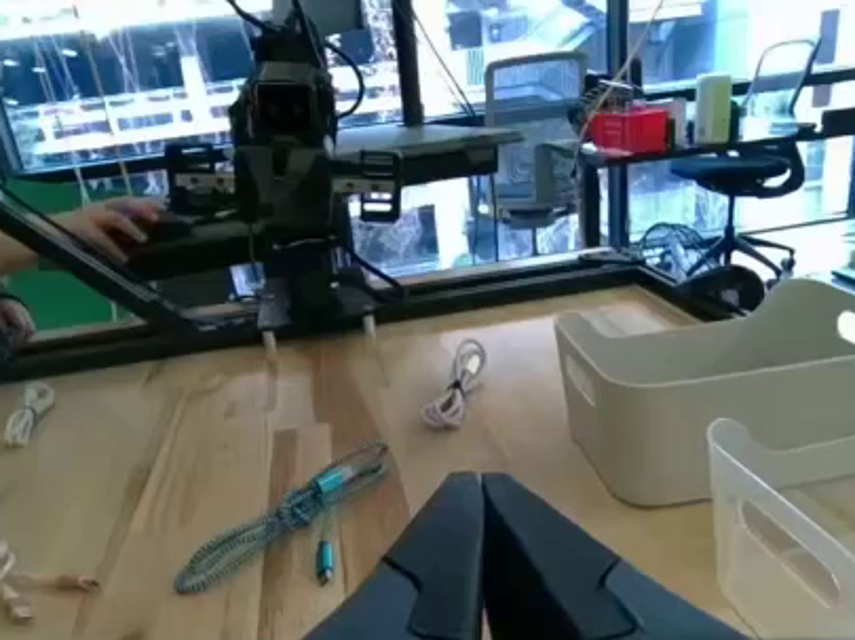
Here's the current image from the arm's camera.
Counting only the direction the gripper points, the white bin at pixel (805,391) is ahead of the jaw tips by 24.1 cm.
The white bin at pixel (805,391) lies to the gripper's right.
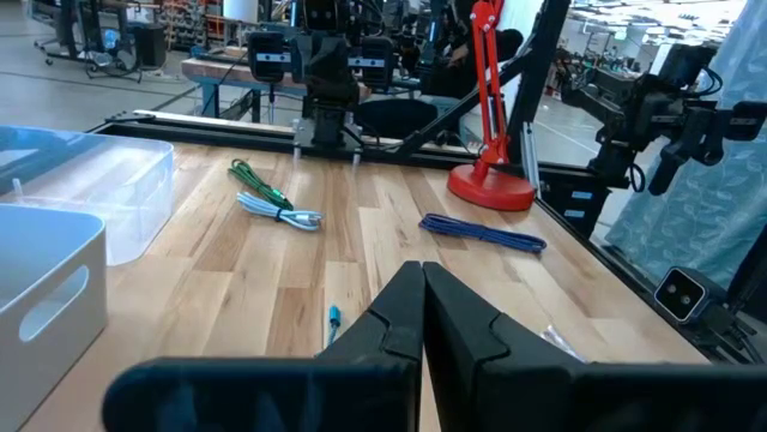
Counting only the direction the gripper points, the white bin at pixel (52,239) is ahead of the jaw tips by 15.9 cm.
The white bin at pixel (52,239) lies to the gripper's left.
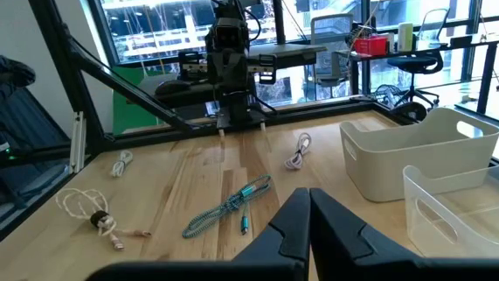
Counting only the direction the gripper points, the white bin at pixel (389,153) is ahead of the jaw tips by 23.1 cm.
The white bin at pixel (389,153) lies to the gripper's right.
